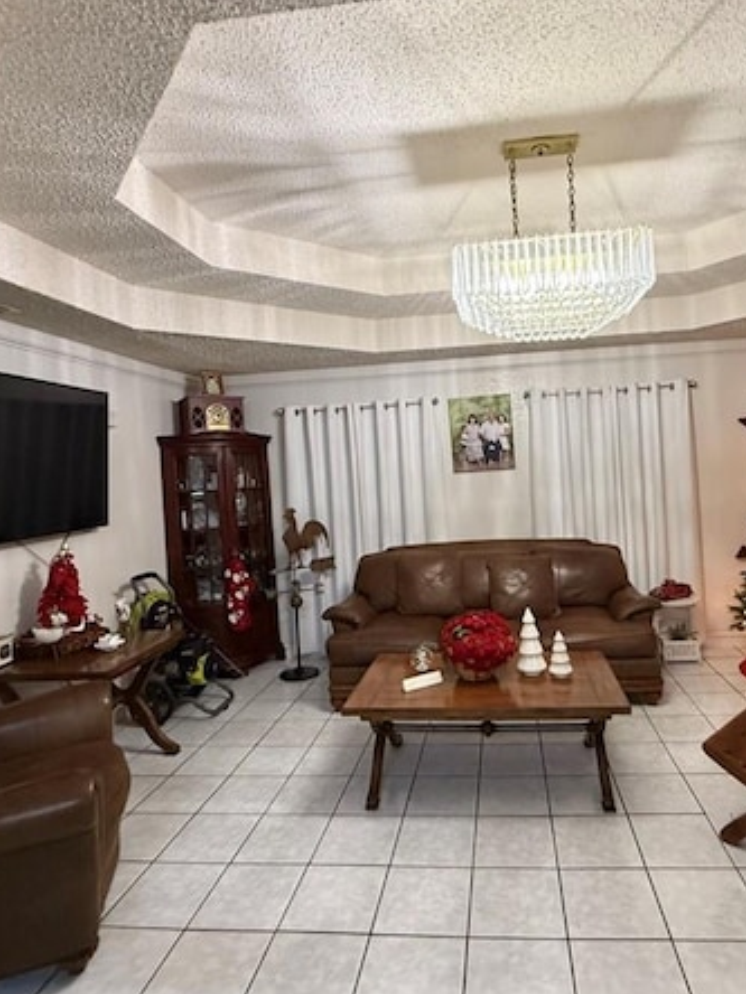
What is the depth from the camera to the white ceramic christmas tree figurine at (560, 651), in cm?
289.5
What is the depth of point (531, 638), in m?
2.92
